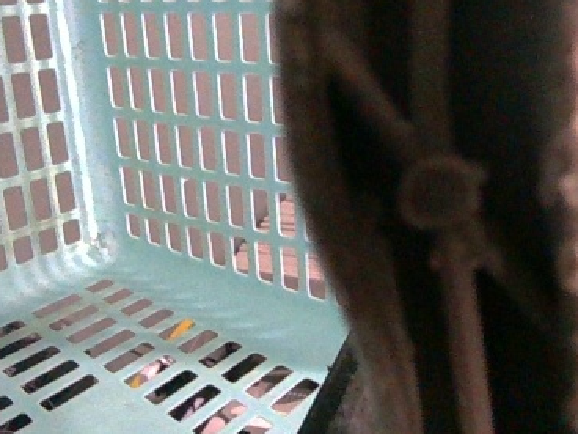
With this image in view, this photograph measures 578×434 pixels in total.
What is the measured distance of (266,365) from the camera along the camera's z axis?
28.9 cm

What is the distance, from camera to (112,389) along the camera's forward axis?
11.15 inches

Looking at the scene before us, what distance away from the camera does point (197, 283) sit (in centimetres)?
33.1

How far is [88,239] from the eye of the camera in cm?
36.3

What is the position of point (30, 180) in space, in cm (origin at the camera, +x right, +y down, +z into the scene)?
(-13.0, -1.9, 33.0)

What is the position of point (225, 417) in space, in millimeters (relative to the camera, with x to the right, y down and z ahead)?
(-25, 81, 266)

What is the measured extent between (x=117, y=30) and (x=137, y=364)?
159 mm

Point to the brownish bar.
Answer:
(449, 176)

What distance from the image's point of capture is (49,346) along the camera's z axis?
30.9 cm

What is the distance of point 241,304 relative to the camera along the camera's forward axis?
0.316 m

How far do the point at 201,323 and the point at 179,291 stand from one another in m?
0.025

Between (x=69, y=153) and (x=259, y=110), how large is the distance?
12.0 cm

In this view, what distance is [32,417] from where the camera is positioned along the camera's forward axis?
273 millimetres

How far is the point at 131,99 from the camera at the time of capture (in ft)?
1.061

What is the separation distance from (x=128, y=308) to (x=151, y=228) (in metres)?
0.046
